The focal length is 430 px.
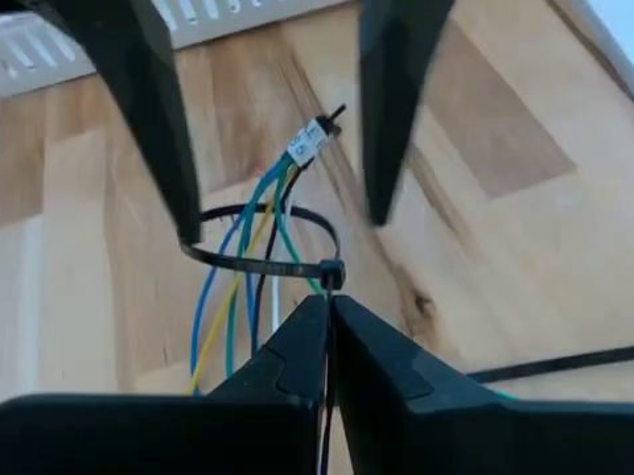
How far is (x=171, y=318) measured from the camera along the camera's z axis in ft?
0.62

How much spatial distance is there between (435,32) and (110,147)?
20.6 centimetres

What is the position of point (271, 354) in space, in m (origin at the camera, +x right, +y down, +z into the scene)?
(-0.008, 0.020, 0.072)

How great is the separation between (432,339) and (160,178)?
0.12 m

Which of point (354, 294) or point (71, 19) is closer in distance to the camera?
point (71, 19)

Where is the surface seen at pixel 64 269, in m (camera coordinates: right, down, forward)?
(-0.129, 0.017, 0.210)

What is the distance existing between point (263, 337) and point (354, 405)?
99 millimetres

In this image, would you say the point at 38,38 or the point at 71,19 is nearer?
the point at 71,19

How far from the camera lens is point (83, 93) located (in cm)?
27.5

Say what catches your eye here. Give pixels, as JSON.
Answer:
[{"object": "cables", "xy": [233, 306]}, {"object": "ziptie", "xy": [262, 257]}]

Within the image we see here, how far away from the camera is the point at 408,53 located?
10.9 cm

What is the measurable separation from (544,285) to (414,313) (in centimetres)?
5.4

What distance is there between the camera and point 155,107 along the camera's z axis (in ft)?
0.35

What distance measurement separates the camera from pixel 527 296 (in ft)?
0.58

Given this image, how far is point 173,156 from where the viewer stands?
0.361ft

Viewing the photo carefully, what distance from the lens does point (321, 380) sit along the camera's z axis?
0.211 feet

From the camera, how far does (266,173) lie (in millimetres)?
222

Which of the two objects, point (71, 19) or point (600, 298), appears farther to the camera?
point (600, 298)
